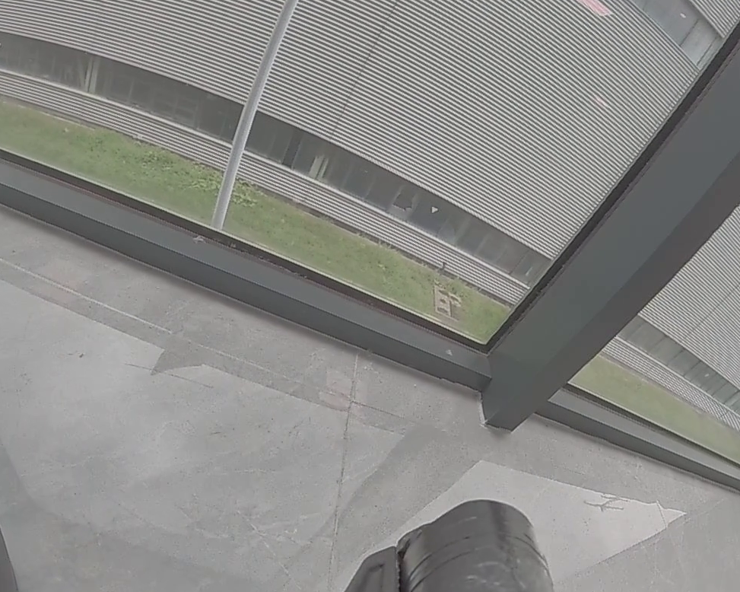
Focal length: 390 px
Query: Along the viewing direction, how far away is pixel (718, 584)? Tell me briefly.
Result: Pixel (718, 584) sits 0.573 metres from the camera.
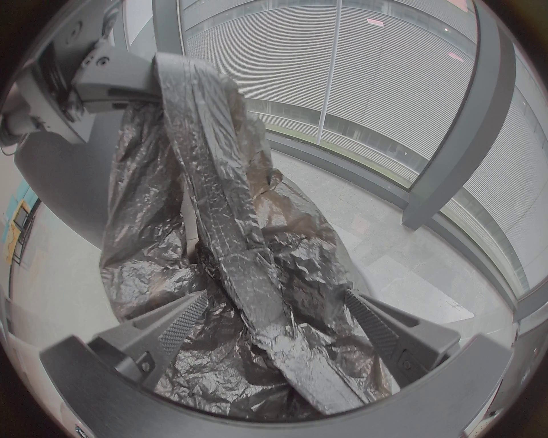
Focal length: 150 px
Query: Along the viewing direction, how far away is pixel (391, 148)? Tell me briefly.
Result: Pixel (391, 148) sits 0.438 metres from the camera.
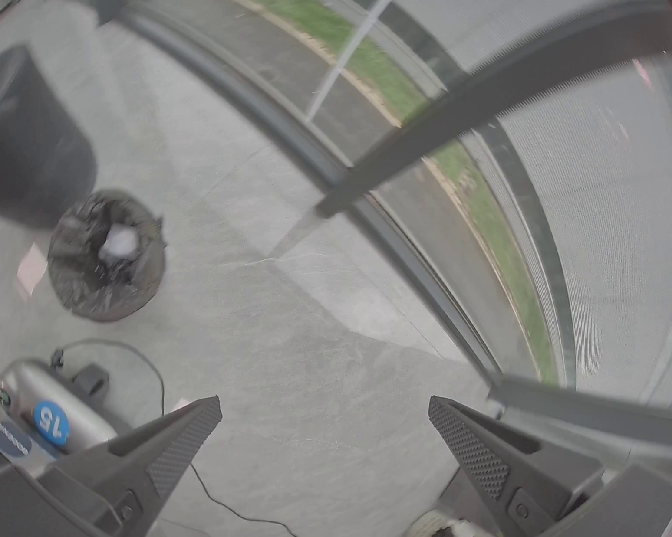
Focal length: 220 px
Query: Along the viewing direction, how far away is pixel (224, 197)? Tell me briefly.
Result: Pixel (224, 197) sits 0.594 metres from the camera.
